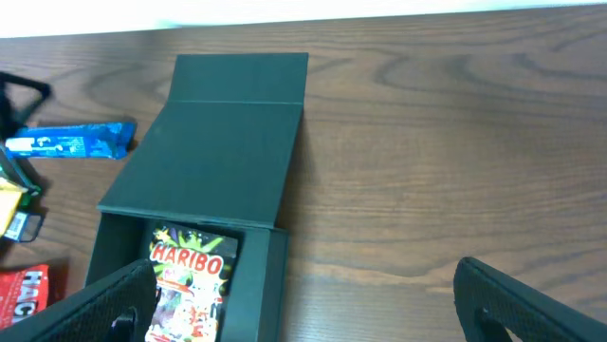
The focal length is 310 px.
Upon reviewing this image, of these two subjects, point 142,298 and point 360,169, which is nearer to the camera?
point 142,298

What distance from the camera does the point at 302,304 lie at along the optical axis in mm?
354

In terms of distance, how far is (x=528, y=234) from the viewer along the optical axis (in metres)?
0.33

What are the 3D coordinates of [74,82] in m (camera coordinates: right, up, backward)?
(-0.363, 0.140, -0.489)

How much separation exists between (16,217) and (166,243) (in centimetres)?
21.9

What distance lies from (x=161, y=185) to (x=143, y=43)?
0.27 meters

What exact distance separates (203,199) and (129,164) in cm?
12.0

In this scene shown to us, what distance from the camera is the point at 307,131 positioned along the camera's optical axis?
403 millimetres

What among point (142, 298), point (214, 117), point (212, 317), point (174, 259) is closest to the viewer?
point (142, 298)

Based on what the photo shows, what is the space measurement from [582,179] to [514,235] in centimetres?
9.8

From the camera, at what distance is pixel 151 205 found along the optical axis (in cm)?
33.2

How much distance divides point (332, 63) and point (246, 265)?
28.7 centimetres

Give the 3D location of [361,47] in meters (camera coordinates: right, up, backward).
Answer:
(0.083, 0.165, -0.418)

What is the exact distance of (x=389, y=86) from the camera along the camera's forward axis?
1.306 ft

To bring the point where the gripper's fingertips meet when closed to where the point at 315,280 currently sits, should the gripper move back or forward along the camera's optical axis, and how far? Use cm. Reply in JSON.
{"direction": "forward", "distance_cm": 26.3}

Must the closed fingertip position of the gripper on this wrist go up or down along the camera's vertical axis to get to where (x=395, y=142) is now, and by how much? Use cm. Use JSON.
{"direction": "up", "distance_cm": 6.9}

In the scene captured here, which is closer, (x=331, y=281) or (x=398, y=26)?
(x=331, y=281)

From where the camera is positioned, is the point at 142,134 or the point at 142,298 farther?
the point at 142,134

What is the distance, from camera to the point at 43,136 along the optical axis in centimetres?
42.5

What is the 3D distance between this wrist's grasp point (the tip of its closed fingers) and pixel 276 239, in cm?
24.2

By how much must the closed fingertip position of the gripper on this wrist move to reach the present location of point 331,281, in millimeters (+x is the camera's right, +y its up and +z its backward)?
(36, -94, -260)

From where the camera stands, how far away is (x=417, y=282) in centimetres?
33.9

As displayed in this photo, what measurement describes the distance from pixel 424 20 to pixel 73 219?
558 mm

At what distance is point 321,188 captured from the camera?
1.253 feet

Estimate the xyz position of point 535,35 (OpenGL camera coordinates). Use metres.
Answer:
(0.294, 0.167, -0.381)

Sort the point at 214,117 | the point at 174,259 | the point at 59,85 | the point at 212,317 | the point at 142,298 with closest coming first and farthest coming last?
the point at 142,298, the point at 212,317, the point at 174,259, the point at 214,117, the point at 59,85

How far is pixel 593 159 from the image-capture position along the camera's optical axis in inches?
13.30
